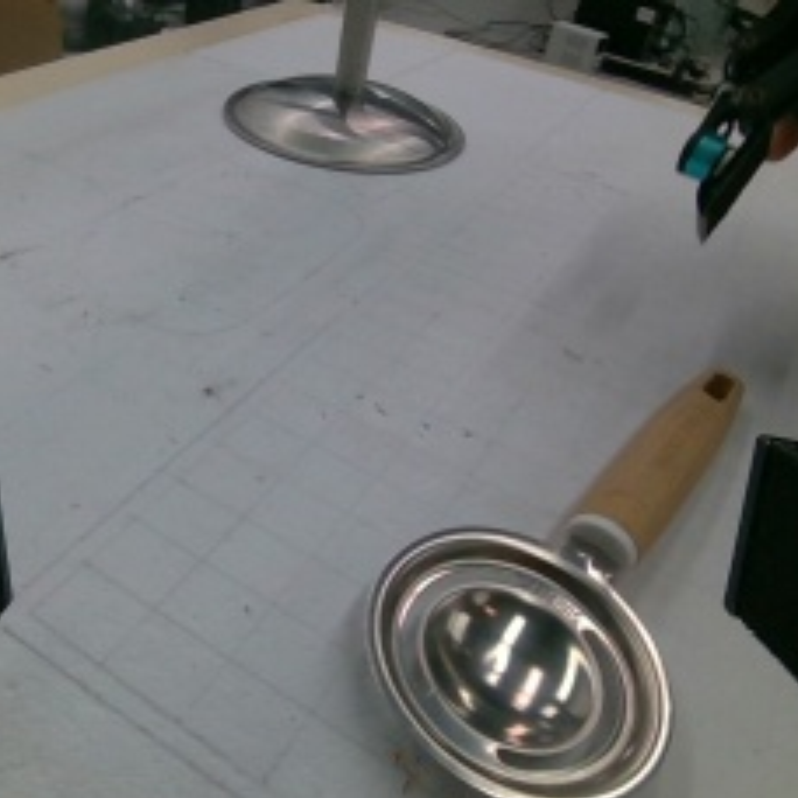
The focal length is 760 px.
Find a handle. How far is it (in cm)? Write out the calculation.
Position in the image: (628, 505)
Opposite edges: (626, 444), (687, 490)
Apparent span = √((687 − 626)² + (490 − 444)²) = 76 px
Real span ≈ 2.2 cm
Distance from the camera = focal length × real span ÷ apparent span = 760 × 2.2 ÷ 76 = 22.0 cm
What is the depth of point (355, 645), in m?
0.191
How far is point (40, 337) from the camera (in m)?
0.273
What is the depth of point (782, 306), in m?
0.356
